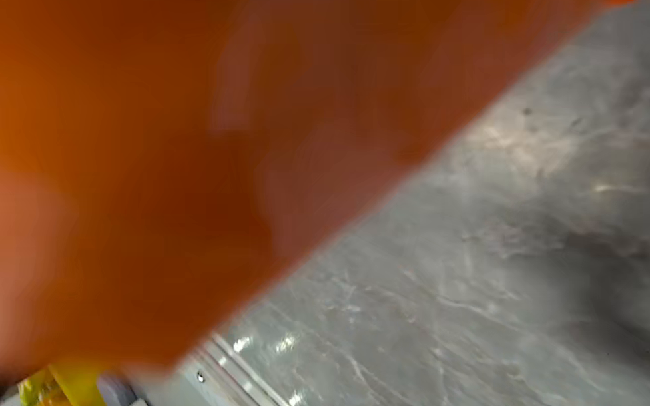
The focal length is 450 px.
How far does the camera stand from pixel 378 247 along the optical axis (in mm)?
136

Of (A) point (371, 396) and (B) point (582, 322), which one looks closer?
(B) point (582, 322)

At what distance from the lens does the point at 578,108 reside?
75mm

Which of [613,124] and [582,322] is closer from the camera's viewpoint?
[613,124]

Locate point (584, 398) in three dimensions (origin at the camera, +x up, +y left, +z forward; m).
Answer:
(-0.045, -0.063, 0.101)

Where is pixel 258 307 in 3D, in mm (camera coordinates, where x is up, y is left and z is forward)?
(-50, 32, 233)

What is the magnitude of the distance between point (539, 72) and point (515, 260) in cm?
4.1

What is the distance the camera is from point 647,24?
0.206 ft

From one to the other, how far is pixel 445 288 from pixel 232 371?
0.236 meters

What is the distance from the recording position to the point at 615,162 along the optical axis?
7.4 centimetres

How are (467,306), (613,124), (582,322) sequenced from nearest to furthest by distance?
1. (613,124)
2. (582,322)
3. (467,306)

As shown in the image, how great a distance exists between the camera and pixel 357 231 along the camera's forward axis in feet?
0.461

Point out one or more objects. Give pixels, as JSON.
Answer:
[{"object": "paper", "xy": [84, 38]}]

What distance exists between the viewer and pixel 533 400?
0.114 metres

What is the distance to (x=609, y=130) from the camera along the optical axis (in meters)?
0.073

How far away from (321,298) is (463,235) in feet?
0.270

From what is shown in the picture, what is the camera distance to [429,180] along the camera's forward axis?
0.359 ft

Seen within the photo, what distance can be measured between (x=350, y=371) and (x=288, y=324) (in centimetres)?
4.1
